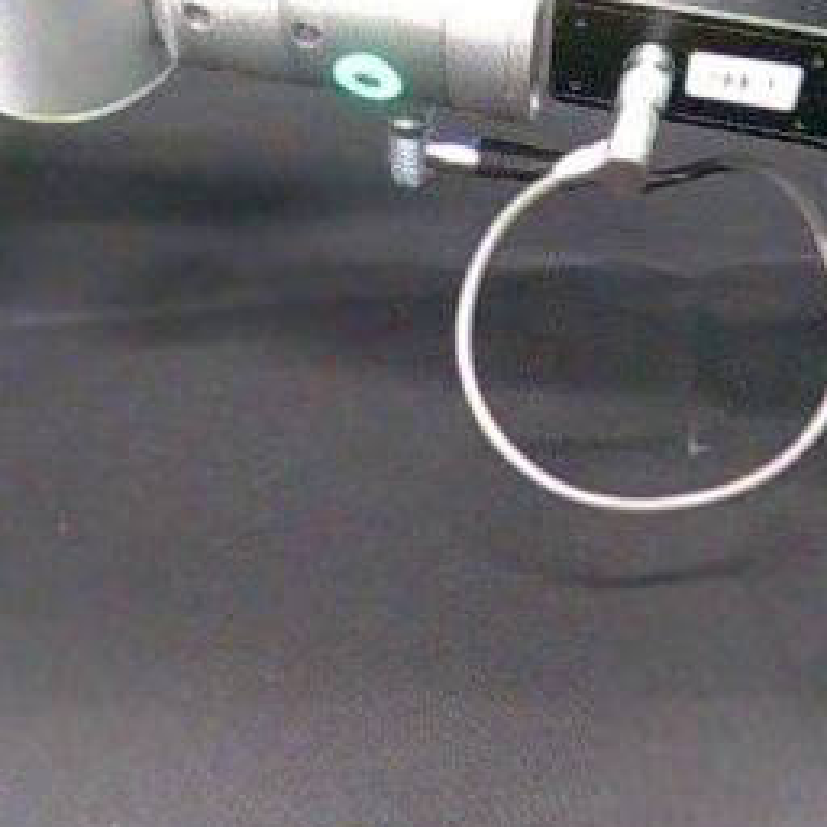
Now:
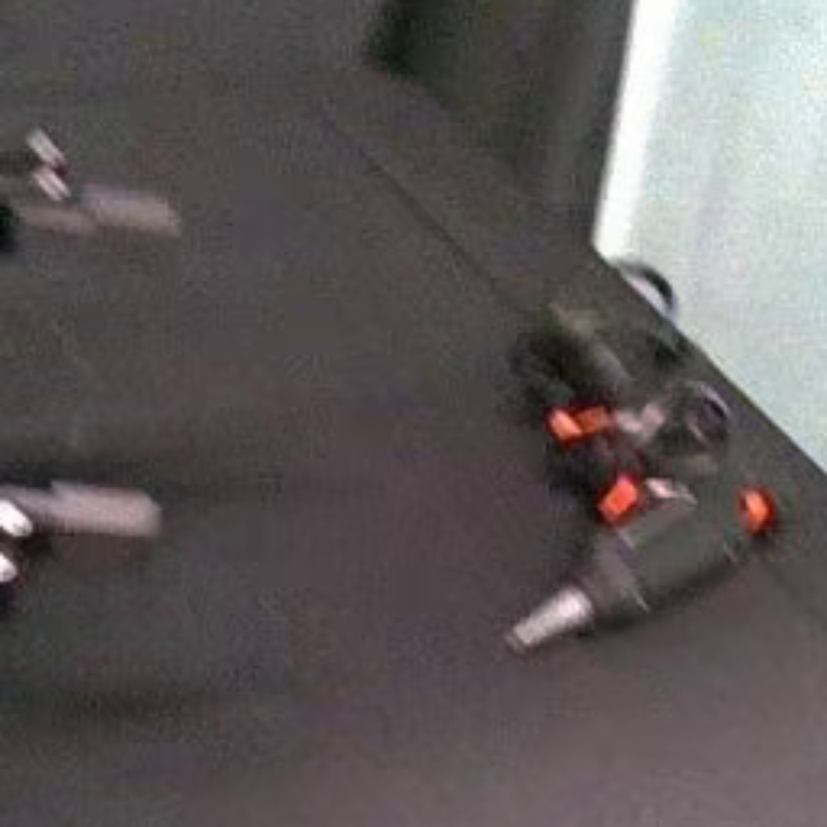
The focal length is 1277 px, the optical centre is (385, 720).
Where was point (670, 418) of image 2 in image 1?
out of view
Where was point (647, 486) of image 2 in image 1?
out of view
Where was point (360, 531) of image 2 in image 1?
out of view
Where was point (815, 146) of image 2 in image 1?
out of view
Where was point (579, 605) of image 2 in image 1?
out of view
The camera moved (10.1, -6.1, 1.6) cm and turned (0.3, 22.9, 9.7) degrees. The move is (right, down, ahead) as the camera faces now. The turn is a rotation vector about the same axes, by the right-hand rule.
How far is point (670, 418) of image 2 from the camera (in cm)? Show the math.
Same point in image 1: out of view, so can't triangulate
Depth ≈ 39.3 cm
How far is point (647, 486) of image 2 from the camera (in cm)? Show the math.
Same point in image 1: out of view, so can't triangulate
Depth ≈ 39.6 cm
